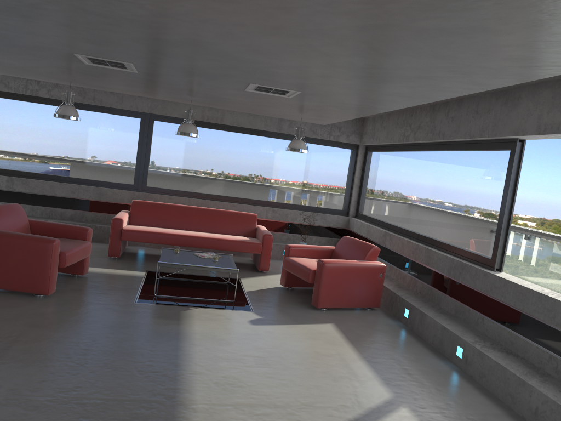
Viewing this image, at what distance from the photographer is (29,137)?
8.87 meters

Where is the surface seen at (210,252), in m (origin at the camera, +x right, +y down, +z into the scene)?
(-1.01, 0.61, 7.01)

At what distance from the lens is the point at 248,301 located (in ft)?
21.0

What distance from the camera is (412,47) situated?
2991mm

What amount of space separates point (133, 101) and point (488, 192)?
635 cm

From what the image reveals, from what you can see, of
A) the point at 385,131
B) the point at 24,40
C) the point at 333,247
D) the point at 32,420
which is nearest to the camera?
the point at 32,420

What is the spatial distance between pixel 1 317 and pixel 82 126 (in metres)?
5.12

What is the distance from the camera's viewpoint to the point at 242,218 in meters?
8.79

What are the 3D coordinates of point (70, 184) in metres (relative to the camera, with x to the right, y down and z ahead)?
(-3.86, -0.48, 8.96)

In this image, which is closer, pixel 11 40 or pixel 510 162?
pixel 11 40

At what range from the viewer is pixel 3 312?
485 cm

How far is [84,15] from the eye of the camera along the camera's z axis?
10.8ft

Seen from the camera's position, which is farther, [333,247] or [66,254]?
[333,247]

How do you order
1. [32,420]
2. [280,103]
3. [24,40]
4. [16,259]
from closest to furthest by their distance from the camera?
[32,420]
[24,40]
[16,259]
[280,103]

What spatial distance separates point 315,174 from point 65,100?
483 cm

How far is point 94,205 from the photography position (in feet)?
29.8

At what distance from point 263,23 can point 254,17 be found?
12 centimetres

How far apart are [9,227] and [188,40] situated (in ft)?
12.0

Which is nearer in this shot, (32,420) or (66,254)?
(32,420)

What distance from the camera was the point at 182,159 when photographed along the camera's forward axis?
9.42m

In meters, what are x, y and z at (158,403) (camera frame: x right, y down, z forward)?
(-0.89, 1.39, 3.51)

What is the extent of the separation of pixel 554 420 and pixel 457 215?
10.2ft

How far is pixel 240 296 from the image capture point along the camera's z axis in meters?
6.56
